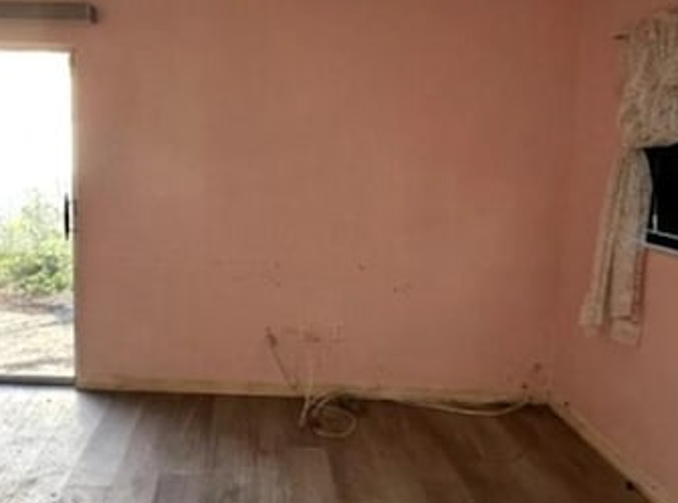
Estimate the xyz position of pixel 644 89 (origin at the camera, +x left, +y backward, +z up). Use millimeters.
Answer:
(-1253, -2849, 684)

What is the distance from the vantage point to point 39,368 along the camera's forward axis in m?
3.69

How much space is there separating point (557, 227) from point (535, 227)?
0.12 metres

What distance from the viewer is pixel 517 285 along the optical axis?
3.78 m

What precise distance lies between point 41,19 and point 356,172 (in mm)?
1874

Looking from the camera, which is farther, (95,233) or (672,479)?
(95,233)

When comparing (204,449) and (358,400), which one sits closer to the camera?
(204,449)

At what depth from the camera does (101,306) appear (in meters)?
3.54

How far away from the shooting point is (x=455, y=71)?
139 inches

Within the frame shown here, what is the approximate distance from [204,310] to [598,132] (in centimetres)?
225

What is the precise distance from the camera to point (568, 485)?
3.03 m

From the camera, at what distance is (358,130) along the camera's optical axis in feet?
11.5

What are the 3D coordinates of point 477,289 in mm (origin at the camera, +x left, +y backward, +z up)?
(-744, -3757, -200)

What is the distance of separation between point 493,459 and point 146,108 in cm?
246

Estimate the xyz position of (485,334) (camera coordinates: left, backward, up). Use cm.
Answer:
(-79, -381, -45)

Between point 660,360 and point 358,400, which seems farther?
point 358,400

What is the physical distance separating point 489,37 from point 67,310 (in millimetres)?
2844

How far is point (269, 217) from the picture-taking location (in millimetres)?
3559

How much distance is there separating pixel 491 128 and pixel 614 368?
1.33m

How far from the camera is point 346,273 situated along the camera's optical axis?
12.0ft

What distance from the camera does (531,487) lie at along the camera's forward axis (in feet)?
9.80
